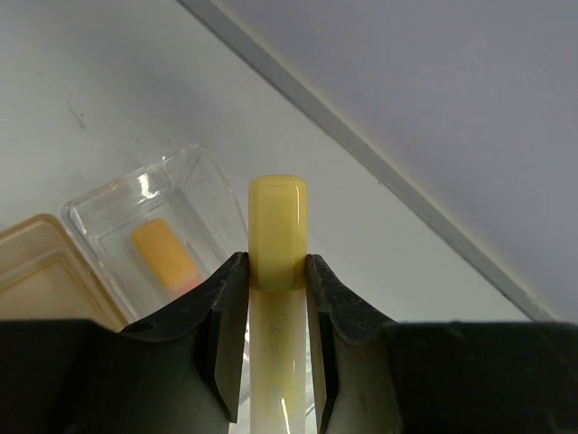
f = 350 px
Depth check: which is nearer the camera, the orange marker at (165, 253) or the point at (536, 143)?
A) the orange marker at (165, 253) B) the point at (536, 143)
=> A) the orange marker at (165, 253)
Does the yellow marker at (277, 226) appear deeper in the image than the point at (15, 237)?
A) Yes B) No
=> B) No
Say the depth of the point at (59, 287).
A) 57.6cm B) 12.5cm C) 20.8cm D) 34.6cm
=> C) 20.8cm
